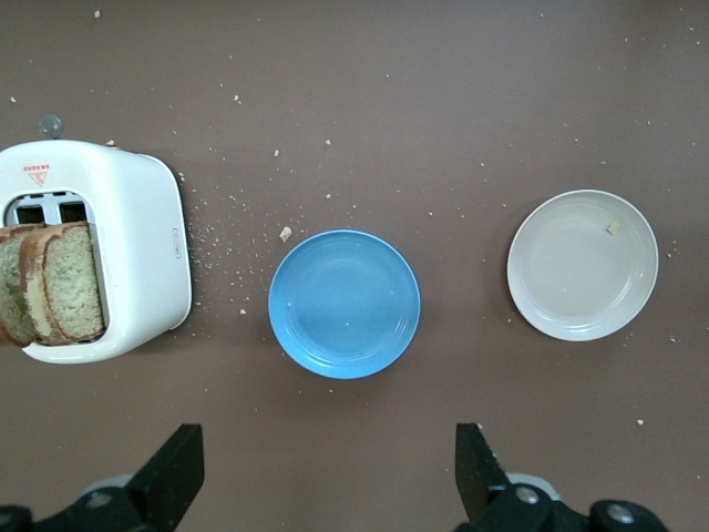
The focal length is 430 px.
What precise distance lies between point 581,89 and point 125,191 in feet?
1.832

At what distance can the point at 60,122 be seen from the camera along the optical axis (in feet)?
1.802

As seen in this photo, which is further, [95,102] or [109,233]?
[95,102]

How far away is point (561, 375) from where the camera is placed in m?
0.598

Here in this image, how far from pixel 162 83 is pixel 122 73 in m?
0.052

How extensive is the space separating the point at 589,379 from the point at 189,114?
0.650 metres

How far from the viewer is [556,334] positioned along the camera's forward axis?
1.874ft

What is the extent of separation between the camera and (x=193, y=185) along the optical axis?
56.4 cm

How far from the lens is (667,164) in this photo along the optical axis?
56.1cm

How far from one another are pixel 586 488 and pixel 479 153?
0.505m

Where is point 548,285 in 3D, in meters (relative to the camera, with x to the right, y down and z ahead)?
(0.256, 0.019, 0.573)

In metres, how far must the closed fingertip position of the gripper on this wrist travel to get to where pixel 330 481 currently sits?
0.514

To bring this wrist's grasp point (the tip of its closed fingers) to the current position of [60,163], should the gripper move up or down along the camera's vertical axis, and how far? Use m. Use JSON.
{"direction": "up", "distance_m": 0.164}

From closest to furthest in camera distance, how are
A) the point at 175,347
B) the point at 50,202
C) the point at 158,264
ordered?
the point at 50,202
the point at 158,264
the point at 175,347

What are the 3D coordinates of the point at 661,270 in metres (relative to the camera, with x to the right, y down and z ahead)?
(0.413, 0.000, 0.578)

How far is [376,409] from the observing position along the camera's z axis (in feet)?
1.980

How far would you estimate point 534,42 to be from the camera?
1.783 ft

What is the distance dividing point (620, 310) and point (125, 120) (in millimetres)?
701

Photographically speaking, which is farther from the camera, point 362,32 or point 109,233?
point 362,32

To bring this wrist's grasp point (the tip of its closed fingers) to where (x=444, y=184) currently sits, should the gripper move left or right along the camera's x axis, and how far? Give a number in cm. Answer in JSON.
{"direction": "right", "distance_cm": 12.4}

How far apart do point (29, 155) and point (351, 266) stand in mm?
361

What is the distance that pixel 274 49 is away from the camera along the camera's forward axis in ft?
1.781

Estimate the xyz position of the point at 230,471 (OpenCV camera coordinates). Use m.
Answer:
(-0.183, 0.289, 0.615)

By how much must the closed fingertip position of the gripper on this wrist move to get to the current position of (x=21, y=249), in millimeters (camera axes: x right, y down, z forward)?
(-274, -80, 195)

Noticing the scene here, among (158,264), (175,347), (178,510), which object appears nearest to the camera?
(178,510)

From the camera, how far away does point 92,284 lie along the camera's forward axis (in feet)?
1.355

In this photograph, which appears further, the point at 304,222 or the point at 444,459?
the point at 444,459
